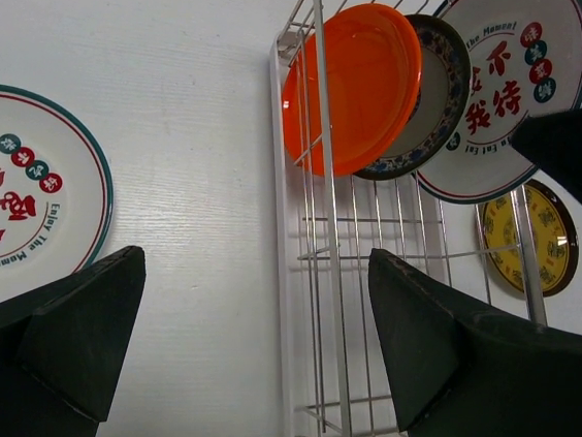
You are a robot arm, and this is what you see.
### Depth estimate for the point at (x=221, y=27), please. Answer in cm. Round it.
About 44 centimetres.

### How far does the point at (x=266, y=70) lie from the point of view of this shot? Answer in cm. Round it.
About 45 centimetres.

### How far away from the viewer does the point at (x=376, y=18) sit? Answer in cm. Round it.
About 34 centimetres.

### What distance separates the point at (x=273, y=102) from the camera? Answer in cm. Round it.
About 43 centimetres.

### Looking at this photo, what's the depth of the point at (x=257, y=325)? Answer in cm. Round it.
About 39 centimetres.

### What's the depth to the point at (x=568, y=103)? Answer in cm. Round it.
About 29 centimetres.

